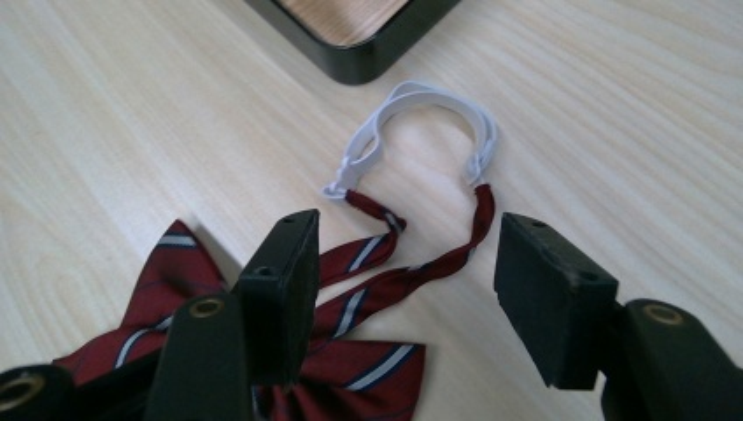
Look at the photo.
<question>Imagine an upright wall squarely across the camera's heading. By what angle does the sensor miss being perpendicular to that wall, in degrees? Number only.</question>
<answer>14</answer>
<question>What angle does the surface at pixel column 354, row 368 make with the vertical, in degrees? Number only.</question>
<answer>83</answer>
